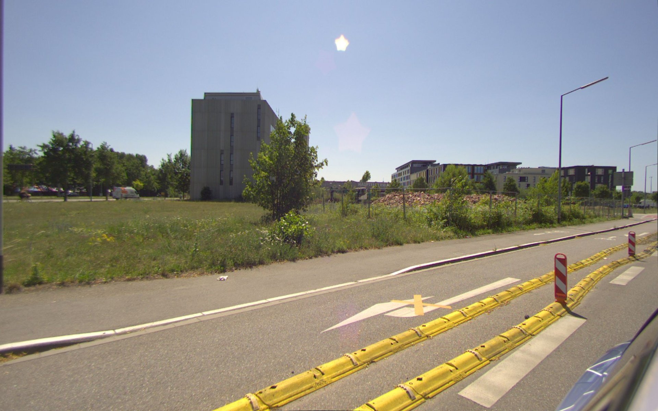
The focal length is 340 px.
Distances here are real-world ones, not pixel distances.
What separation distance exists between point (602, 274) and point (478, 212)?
10090mm

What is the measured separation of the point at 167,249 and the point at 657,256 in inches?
540

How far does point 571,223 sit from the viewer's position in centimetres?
2311

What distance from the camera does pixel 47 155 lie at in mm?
50188

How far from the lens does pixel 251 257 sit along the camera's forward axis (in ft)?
24.6

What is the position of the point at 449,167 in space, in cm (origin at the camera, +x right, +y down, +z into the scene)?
(2611, -680, 7143)

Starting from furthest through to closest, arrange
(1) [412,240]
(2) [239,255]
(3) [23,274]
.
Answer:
(1) [412,240] → (2) [239,255] → (3) [23,274]

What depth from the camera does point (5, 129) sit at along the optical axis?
4.85 m

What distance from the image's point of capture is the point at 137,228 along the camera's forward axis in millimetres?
10296

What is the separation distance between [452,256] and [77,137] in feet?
196

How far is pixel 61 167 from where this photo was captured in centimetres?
4923

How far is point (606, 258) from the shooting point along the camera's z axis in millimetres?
9483

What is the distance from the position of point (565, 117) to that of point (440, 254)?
19.0 metres

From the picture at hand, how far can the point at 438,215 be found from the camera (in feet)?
48.8

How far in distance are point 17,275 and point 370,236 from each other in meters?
8.61

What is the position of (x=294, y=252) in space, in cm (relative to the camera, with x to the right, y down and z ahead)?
(-74, 119, 821)

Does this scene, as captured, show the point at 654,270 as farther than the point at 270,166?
No

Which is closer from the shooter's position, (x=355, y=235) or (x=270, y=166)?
(x=355, y=235)

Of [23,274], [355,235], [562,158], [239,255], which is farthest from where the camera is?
[562,158]

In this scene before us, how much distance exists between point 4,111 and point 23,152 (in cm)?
9199

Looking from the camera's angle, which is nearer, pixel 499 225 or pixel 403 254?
pixel 403 254

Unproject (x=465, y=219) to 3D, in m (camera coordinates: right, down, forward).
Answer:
(6.27, 0.76, 15.15)

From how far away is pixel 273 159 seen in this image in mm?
16546
